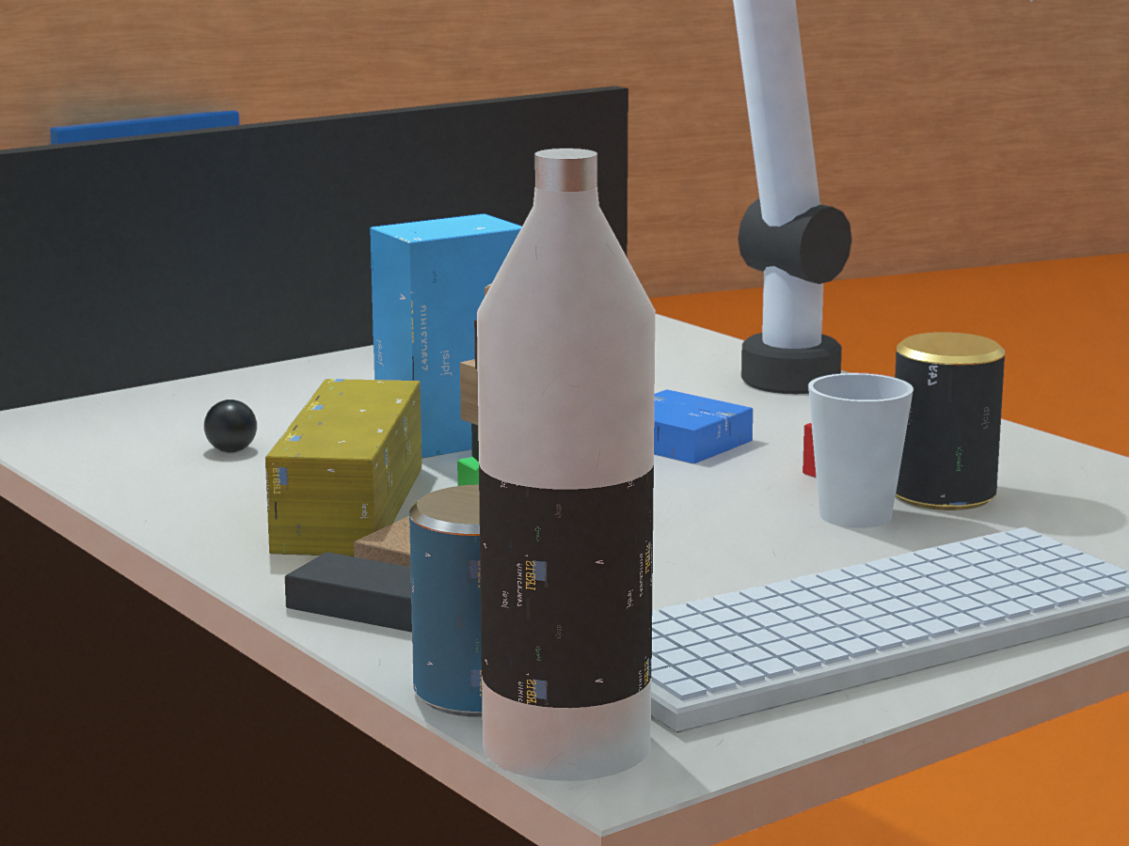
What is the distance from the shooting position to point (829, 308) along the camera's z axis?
460.4cm

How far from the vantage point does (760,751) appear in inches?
44.00

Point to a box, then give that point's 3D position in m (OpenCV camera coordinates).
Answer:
(343, 465), at (-0.141, 0.027, 1.380)

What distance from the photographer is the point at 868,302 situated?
15.292ft

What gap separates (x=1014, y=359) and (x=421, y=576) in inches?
126.15

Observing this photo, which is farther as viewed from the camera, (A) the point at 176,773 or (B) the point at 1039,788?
(B) the point at 1039,788

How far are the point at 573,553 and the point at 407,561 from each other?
12.41 inches

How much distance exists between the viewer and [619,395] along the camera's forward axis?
3.397 feet

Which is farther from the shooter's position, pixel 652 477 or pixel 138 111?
pixel 138 111

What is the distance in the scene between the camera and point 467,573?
3.712ft

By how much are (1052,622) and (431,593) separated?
376 mm

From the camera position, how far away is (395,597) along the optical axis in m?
1.272

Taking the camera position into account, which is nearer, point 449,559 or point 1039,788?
point 449,559

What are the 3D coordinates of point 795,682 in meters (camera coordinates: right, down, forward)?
(0.126, 0.142, 1.171)

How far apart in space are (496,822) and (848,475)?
0.831 meters

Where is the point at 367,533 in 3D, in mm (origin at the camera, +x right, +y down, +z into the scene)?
(-127, 71, 1392)

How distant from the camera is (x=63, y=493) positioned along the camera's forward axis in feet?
5.000

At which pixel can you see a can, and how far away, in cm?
(950, 419), 146.2 cm

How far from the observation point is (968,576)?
1.314m
